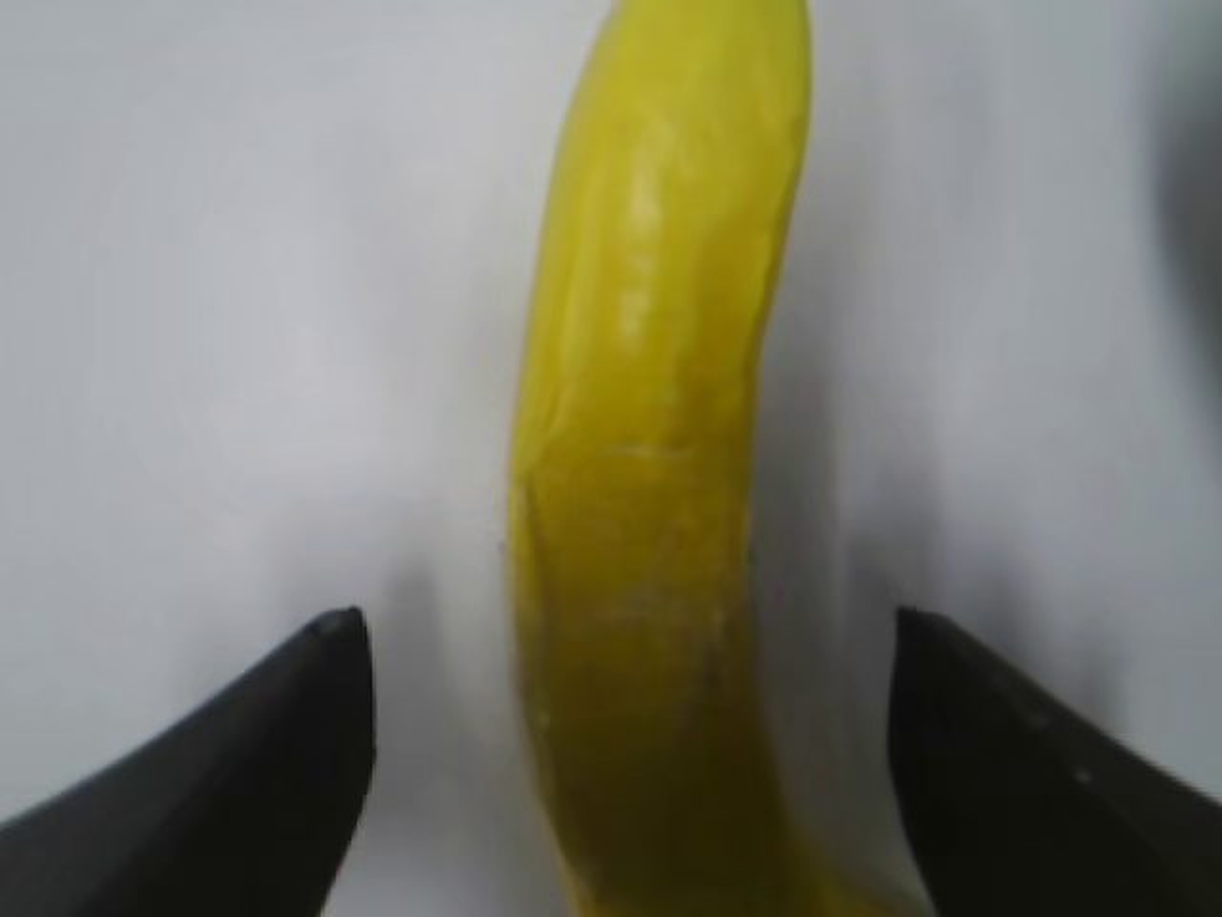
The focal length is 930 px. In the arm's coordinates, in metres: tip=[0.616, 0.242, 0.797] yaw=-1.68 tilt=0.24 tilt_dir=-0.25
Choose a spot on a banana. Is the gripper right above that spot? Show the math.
Banana: at (650, 480)
Where the gripper would land: (633, 681)
Offset right in the picture ≈ 0.001 m
Offset up in the picture ≈ 0.026 m
Picture right, in the arm's axes = (cos(yaw), sin(yaw)) = (cos(-1.68), sin(-1.68)) = (-0.109, -0.994)
Picture up, in the arm's axes = (-sin(yaw), cos(yaw)) = (0.994, -0.109)
Move = offset right × picture right + offset up × picture up = 0.001 × (-0.109, -0.994) + 0.026 × (0.994, -0.109) = (0.026, -0.004) m
Goal = tip + move = (0.616, 0.242) + (0.026, -0.004) = (0.642, 0.238) m
Length of the move = √(0.026² + (-0.004)²) = 0.026 m
Lined up (within 0.02 m)? 0.026 ≥ 0.02, so no
